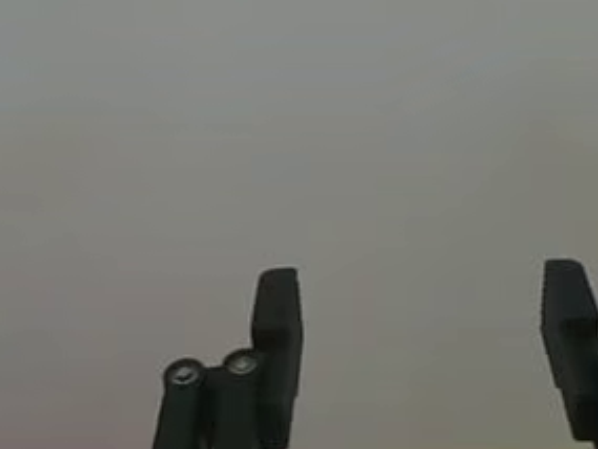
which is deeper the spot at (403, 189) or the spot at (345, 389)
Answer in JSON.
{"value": "spot at (345, 389)"}
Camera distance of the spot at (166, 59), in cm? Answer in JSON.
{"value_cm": 33.3}
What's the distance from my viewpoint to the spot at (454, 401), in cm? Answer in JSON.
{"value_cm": 38.1}
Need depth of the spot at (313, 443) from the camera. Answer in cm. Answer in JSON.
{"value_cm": 41.4}
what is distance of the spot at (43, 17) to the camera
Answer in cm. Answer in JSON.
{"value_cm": 33.8}
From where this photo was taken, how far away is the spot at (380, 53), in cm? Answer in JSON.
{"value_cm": 30.6}
